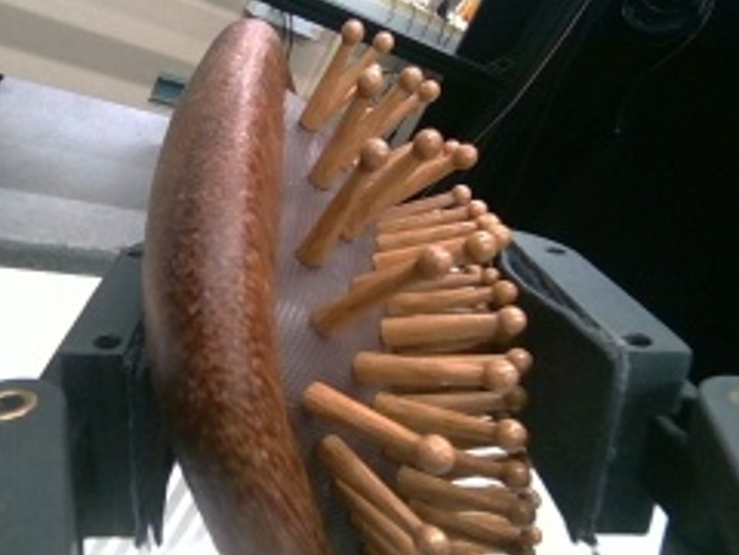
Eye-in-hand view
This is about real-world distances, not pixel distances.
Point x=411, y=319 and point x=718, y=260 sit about 1.32 m from each other.
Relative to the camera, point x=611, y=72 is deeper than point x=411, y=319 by 1.28 m.
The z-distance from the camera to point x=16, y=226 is 1.32 m.
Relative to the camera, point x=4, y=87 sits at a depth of 1.76 m.
